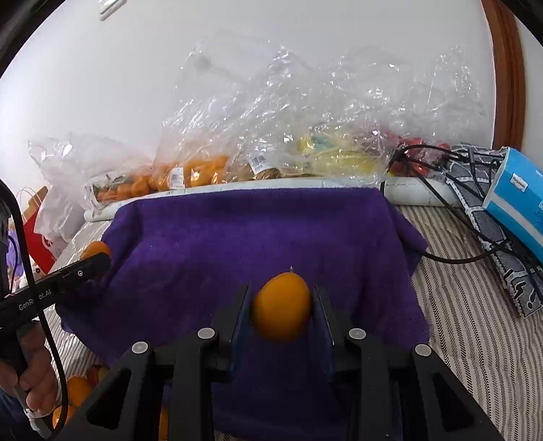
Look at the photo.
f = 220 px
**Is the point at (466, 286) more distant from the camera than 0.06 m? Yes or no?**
Yes

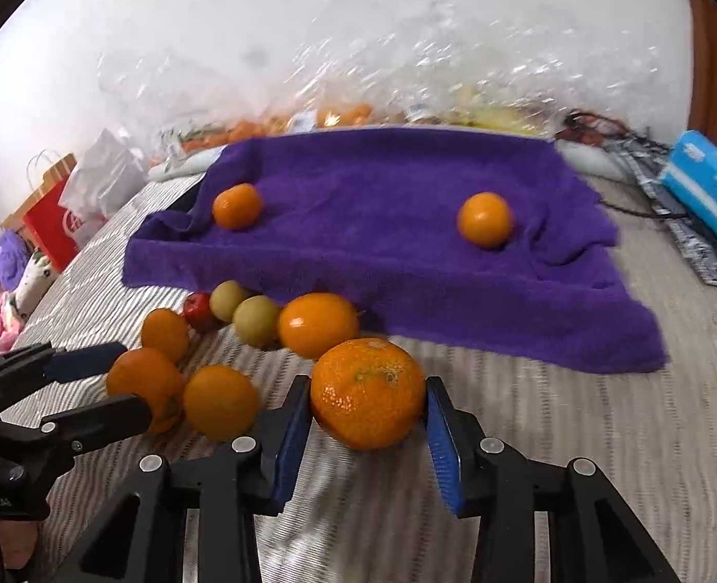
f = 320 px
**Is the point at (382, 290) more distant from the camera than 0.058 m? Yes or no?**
Yes

